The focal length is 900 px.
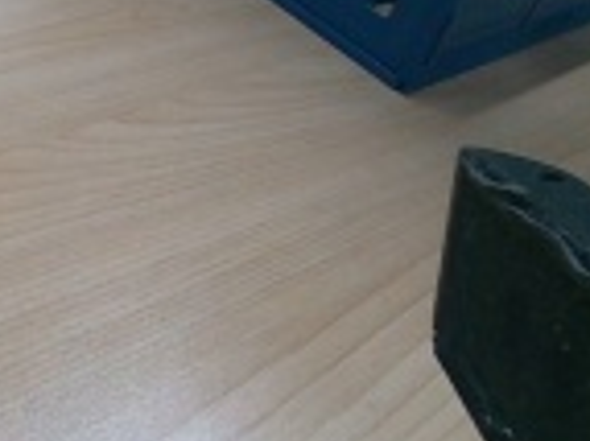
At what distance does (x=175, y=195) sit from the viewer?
28.3 centimetres

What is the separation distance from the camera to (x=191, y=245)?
270 mm

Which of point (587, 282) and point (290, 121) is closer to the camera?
point (587, 282)

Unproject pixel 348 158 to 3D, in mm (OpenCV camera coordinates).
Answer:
(18, -23, 336)

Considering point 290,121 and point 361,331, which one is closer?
point 361,331

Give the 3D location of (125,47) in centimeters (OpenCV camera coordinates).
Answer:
(-6.5, -6.7, 33.8)

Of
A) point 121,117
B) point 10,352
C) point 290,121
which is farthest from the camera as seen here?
point 290,121

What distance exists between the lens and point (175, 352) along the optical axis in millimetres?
236

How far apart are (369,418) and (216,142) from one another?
0.12 metres

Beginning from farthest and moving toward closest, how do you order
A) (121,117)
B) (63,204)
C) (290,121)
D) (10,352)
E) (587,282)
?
(290,121) → (121,117) → (63,204) → (10,352) → (587,282)

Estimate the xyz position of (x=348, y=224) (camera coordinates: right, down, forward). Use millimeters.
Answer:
(16, 1, 306)

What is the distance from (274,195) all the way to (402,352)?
6.8 cm

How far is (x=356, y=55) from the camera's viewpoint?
393mm

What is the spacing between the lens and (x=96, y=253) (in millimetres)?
251

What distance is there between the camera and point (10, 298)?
227 millimetres

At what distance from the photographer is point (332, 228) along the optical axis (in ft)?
0.99

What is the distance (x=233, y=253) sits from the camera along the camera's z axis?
0.27 metres

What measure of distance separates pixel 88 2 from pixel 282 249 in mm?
144

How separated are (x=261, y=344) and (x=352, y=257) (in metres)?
0.06

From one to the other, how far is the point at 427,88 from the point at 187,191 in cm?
15.0

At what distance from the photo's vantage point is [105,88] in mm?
313

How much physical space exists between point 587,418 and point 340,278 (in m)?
0.20

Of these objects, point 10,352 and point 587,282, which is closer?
point 587,282
